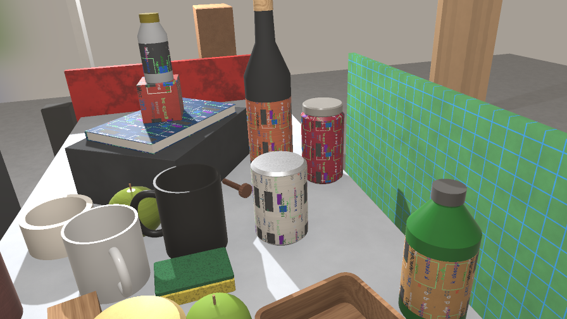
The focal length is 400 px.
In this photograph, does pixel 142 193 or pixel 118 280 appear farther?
pixel 142 193

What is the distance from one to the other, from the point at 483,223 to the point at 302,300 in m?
0.501

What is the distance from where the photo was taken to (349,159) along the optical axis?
53.63 inches

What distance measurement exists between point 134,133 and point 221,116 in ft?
0.526

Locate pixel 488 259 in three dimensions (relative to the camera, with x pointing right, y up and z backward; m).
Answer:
(0.385, -0.187, -0.757)

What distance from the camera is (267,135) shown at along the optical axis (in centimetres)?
65.5

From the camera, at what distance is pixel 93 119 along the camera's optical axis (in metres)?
1.079

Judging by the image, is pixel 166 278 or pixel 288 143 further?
pixel 288 143

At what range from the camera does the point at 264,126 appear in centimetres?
64.9

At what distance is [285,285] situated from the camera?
471mm

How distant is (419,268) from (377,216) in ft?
0.710

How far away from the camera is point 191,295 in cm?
44.6

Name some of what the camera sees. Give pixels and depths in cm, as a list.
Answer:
- book (159, 132): 63.3 cm
- bolt (242, 189): 65.0 cm
- bottle (440, 256): 36.4 cm
- mug (188, 211): 48.3 cm

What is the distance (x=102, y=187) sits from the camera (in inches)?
25.25

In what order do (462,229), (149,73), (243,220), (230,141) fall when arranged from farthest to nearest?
(230,141)
(149,73)
(243,220)
(462,229)

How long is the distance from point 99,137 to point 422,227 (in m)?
0.512

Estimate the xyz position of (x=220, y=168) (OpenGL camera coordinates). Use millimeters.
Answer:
(-111, -15, -710)

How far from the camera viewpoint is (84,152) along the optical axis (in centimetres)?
62.3
